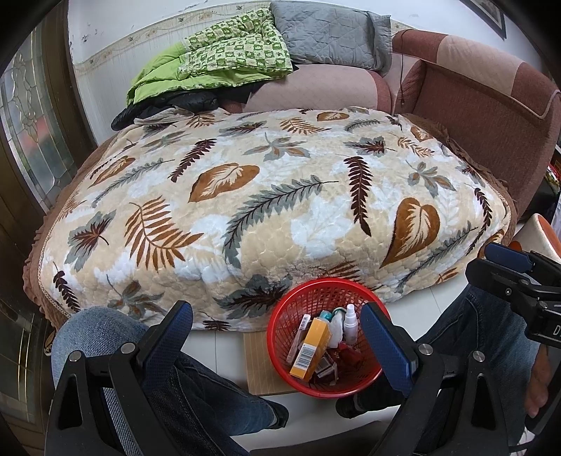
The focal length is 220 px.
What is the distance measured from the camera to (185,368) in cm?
17.6

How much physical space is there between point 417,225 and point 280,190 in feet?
0.858

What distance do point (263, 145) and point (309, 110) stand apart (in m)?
0.395

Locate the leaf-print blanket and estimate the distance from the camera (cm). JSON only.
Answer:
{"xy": [267, 203], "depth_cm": 35.1}

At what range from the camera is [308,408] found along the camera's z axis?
46.3 cm

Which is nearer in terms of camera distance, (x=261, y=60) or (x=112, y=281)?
(x=112, y=281)

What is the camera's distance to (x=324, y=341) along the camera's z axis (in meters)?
0.332

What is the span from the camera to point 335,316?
394mm

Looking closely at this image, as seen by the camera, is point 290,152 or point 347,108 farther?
point 347,108

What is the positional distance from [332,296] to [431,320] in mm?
502

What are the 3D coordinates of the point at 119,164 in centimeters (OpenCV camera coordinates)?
(-48.0, -23.6, 49.5)

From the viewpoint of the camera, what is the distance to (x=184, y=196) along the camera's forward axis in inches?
14.45

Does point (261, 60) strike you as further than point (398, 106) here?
No

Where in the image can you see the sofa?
(491, 105)

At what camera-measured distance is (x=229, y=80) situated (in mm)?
670

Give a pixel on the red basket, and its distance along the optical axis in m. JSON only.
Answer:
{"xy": [281, 316], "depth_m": 0.352}

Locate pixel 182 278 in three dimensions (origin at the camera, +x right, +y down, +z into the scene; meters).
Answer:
(-0.151, 0.058, 0.317)

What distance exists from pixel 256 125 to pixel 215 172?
0.994 feet

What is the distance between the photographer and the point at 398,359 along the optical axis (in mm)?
66

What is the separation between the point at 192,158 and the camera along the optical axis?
0.478 meters
